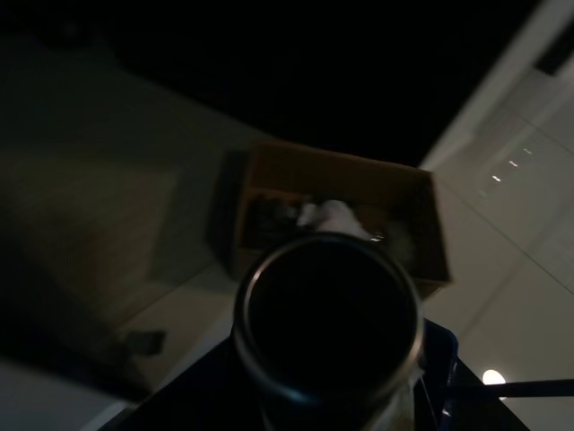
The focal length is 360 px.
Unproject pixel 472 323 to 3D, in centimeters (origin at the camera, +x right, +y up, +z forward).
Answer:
(42.5, -24.6, 81.2)

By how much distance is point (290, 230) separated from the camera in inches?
31.63

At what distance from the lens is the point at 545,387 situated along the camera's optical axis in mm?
250

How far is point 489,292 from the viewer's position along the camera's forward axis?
0.865m

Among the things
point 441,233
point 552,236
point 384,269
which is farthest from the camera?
point 552,236

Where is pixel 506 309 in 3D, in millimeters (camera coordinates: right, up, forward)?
(528, -224, 850)

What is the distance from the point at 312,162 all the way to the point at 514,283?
1.970ft

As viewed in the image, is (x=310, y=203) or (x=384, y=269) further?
(x=310, y=203)

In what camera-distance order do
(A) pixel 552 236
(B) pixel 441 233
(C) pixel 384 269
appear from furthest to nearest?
1. (A) pixel 552 236
2. (B) pixel 441 233
3. (C) pixel 384 269

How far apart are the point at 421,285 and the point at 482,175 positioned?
1.742 ft

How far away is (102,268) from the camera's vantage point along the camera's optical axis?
0.769m

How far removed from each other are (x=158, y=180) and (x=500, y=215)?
3.017 feet

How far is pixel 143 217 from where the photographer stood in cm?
82.8

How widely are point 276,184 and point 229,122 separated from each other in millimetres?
263

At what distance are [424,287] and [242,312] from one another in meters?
0.702

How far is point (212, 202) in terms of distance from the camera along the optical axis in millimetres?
873

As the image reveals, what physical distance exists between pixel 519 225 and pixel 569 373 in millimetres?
376

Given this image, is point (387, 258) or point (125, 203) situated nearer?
point (387, 258)

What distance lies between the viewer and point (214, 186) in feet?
2.931

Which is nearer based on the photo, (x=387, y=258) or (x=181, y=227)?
(x=387, y=258)

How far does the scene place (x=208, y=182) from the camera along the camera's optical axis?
89.5 centimetres

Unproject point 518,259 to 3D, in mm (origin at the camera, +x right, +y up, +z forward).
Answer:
(610, -113, 929)

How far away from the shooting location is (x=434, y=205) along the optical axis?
0.767 meters
